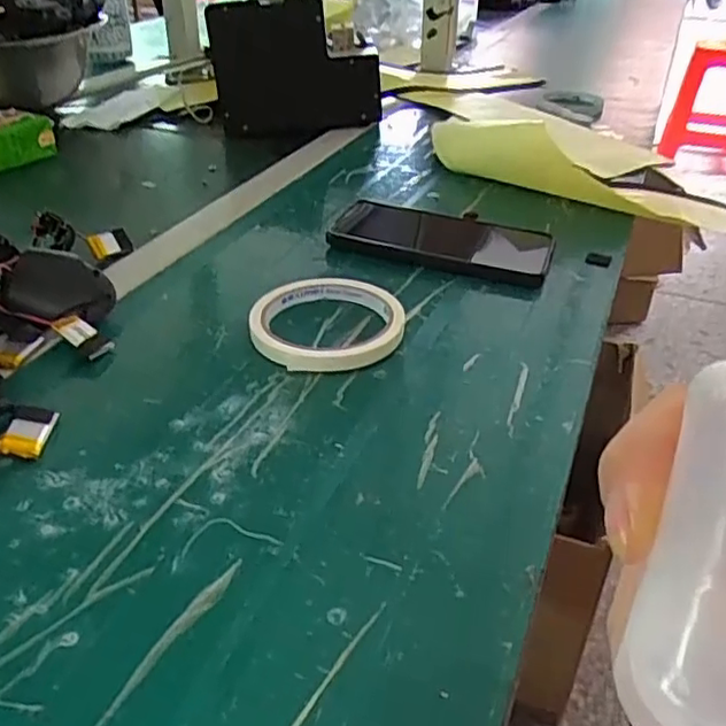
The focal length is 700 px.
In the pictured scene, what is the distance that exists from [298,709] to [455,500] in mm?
121

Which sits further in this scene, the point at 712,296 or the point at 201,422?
the point at 712,296

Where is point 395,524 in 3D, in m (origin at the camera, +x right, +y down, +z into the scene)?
(0.015, 0.072, 0.314)

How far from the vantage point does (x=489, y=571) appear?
11.56 inches

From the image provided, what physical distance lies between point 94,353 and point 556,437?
0.264m

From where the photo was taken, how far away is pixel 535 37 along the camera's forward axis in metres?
1.686

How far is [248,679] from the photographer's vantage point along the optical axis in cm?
25.2

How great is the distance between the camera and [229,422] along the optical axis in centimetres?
36.8

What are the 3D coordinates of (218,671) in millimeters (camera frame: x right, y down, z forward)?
(-52, 111, 254)

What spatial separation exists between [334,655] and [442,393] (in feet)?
0.556

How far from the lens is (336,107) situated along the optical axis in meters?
0.798

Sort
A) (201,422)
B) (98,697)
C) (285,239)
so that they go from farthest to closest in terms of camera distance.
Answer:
(285,239), (201,422), (98,697)

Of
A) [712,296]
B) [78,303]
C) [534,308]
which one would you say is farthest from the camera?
[712,296]

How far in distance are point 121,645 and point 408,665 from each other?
0.106 meters

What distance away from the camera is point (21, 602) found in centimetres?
27.4

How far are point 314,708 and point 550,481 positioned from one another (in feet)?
0.516

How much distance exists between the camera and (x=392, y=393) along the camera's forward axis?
15.36 inches

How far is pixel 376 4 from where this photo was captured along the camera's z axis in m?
1.431

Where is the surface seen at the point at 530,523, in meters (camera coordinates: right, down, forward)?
(0.075, 0.071, 0.318)

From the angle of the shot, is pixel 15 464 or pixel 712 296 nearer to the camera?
pixel 15 464

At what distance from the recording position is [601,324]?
466mm

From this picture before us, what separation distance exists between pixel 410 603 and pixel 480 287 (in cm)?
27.6

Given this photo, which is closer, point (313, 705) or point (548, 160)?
point (313, 705)
